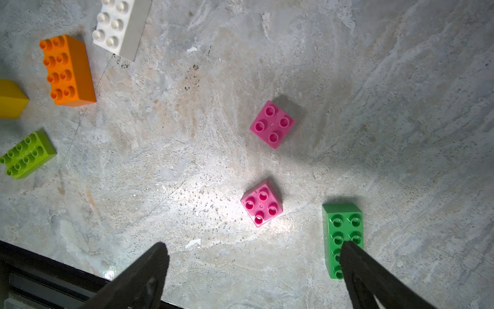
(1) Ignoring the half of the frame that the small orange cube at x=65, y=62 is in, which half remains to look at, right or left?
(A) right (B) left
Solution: (A)
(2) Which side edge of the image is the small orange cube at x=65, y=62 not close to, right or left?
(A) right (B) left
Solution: (A)
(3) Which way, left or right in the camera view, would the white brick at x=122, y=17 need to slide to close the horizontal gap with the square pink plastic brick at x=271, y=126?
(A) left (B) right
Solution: (B)
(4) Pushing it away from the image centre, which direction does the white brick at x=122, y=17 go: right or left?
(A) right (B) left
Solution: (B)
